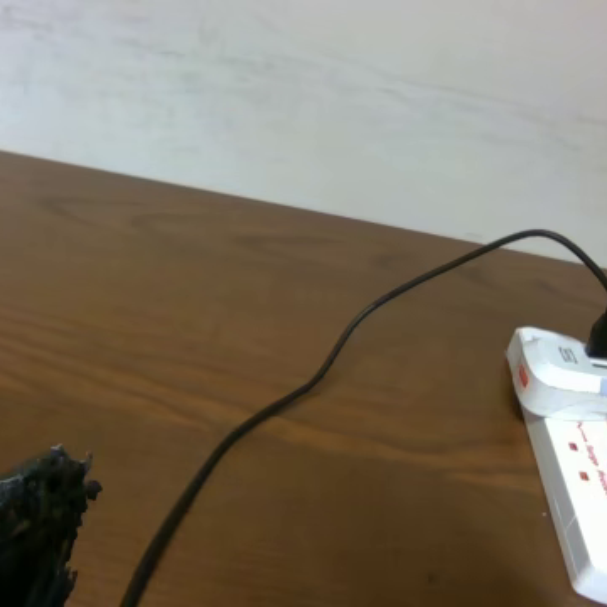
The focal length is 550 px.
quick check: the white adapter @ (x=574, y=388) left or right of the tool tip
a: right
b: left
a
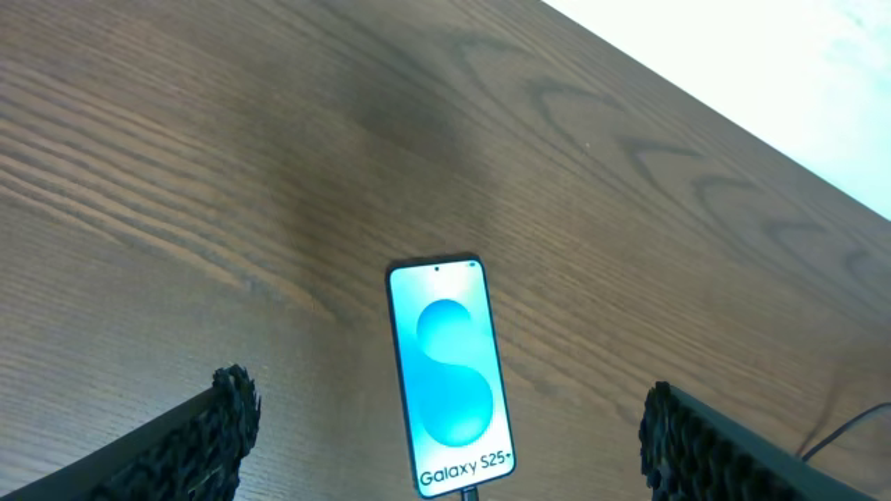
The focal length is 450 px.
quick check: the phone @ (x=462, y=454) left or right of the tool tip
a: right
b: left
a
